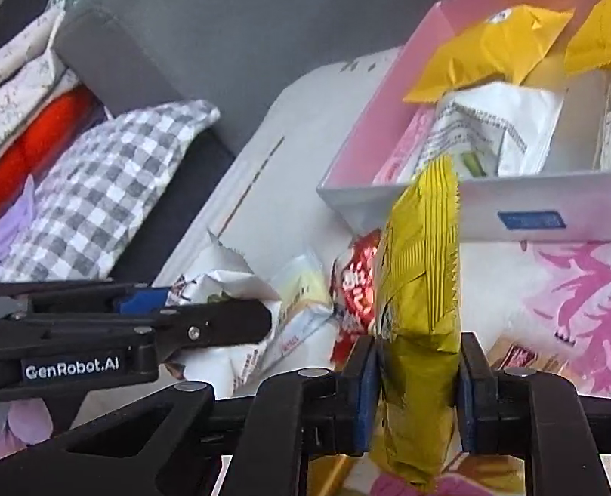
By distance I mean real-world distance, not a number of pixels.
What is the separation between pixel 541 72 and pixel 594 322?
18.0 cm

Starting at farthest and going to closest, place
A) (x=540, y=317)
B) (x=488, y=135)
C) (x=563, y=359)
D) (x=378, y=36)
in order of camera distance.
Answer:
(x=378, y=36)
(x=488, y=135)
(x=540, y=317)
(x=563, y=359)

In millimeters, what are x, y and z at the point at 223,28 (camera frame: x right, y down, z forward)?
(-106, -259, 638)

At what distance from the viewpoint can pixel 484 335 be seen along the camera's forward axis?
0.250 m

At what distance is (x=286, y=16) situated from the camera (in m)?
0.703

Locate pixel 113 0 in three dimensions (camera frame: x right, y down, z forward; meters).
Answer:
(-0.219, -0.259, 0.547)

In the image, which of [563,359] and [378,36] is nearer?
[563,359]

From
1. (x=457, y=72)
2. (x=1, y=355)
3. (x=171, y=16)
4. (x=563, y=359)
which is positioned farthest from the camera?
(x=171, y=16)

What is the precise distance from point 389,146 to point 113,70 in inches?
16.79

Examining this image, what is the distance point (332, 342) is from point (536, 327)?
0.116 metres

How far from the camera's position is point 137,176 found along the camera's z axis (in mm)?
540

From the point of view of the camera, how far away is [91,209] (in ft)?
1.712

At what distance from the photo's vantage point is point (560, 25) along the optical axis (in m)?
0.332

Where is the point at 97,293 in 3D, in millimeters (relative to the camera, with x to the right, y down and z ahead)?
(-106, 23, 271)

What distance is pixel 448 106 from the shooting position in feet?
0.913

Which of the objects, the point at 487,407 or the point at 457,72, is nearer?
the point at 487,407

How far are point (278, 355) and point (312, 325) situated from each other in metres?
0.026

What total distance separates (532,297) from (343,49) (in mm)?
620

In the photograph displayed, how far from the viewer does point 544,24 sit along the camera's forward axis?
0.327 metres

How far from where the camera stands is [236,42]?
0.653 m

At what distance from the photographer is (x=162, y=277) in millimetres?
489

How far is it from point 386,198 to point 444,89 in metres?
0.087

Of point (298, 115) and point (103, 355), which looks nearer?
point (103, 355)
